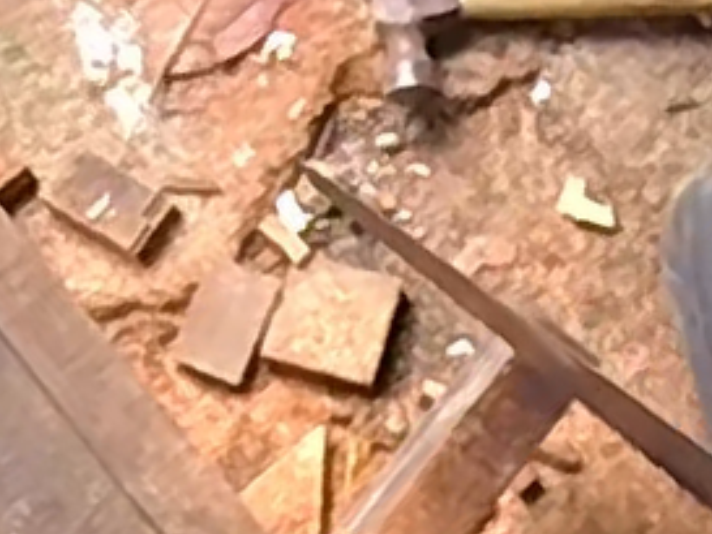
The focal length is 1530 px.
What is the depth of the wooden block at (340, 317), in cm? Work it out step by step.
Edge pixels: (349, 265), (315, 380)
Physical size ~ 6.3 cm
Apparent size = sqrt((349 - 315)**2 + (380 - 265)**2) = 120 px
Distance from the camera = focal length * physical size / apparent size = 1530 * 6.3 / 120 = 80.3 cm
